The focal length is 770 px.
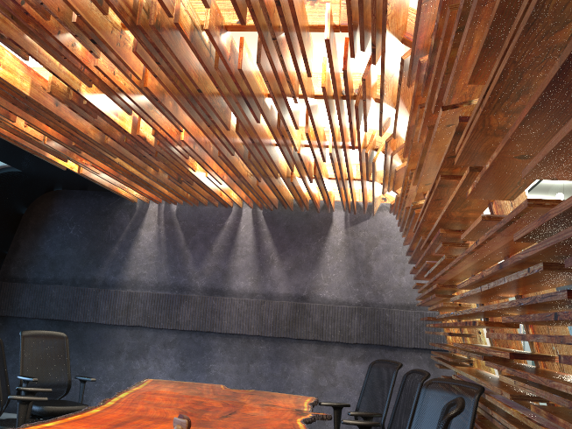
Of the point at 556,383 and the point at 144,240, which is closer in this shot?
the point at 556,383

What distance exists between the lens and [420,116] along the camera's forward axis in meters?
4.50

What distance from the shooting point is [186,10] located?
3945mm

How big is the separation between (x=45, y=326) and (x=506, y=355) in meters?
8.34

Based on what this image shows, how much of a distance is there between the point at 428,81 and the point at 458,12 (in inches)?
47.5

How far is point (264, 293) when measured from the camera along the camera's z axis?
409 inches

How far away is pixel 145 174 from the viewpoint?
8320 mm

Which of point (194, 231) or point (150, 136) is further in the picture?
point (194, 231)

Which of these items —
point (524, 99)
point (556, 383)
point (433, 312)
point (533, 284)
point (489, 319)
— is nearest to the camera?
point (524, 99)

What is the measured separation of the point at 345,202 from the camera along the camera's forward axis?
10.2 meters

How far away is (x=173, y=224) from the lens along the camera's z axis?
34.9 feet

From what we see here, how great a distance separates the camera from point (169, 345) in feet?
34.2

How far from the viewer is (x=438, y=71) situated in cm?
349

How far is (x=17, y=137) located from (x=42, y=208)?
159 inches

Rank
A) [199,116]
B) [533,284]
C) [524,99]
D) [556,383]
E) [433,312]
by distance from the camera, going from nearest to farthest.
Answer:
[524,99] < [556,383] < [533,284] < [199,116] < [433,312]

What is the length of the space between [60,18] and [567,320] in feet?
9.13

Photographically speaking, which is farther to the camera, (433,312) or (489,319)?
(433,312)

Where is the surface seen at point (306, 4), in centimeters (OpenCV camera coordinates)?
(12, -117, 422)

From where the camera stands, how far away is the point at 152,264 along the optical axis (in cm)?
1059

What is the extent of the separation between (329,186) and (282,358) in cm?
251

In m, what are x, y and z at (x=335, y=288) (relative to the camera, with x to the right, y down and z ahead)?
(0.63, 0.94, 10.30)

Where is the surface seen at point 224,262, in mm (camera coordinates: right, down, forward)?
(-825, 626, 10496)

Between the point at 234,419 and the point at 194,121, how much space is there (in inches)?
84.0
